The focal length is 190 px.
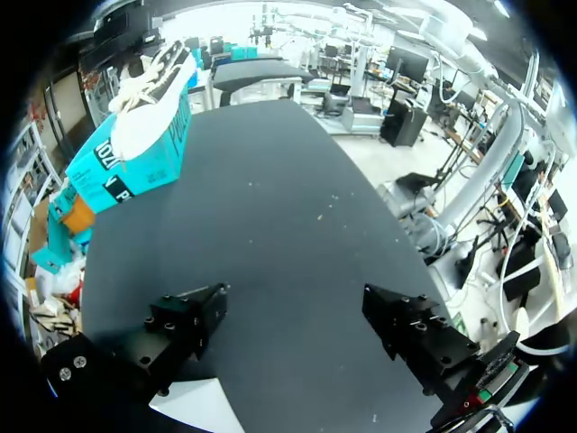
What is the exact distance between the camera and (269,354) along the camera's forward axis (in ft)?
0.649

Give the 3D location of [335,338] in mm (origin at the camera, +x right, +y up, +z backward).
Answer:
(54, -153, -214)

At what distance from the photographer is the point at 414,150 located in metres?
1.985

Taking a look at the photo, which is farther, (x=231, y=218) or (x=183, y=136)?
(x=183, y=136)

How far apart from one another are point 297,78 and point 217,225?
122.4 centimetres

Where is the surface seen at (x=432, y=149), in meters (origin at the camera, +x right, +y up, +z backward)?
(2.041, 1.080, -2.130)

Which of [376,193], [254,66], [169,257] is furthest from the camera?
[254,66]

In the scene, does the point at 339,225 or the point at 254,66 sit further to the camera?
the point at 254,66

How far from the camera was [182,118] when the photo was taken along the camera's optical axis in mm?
414

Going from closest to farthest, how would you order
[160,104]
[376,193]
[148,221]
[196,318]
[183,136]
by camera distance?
[196,318] < [160,104] < [148,221] < [376,193] < [183,136]

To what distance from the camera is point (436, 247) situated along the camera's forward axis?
2.637ft

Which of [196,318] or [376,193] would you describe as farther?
[376,193]

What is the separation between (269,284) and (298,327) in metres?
0.072

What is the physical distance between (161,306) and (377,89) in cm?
447.2

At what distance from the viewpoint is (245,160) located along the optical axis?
0.404m

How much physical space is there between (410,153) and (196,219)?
94.45 inches

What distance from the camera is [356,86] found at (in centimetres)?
162.7

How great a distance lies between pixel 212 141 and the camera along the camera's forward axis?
44.9 cm

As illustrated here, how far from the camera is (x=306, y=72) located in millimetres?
1104

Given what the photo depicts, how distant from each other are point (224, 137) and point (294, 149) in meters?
0.198

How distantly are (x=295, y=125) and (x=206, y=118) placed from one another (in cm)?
31.4

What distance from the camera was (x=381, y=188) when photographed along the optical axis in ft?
3.432

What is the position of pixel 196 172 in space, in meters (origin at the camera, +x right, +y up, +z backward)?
(-0.216, 0.110, -0.374)
